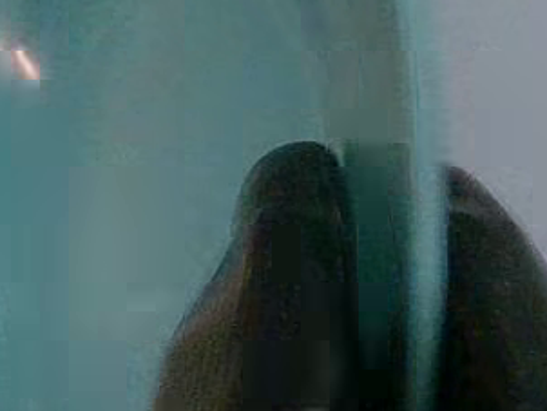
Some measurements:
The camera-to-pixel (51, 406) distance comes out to 0.198 metres.
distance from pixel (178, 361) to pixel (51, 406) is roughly 0.146 metres
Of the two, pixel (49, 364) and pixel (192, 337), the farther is pixel (49, 364).
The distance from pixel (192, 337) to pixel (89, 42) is 0.131 metres.
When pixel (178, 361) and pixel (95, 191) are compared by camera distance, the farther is pixel (95, 191).
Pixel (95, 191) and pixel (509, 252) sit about 0.135 metres from each other.
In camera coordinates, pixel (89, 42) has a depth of 0.181 metres.
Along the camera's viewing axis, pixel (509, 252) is 0.069 metres out.
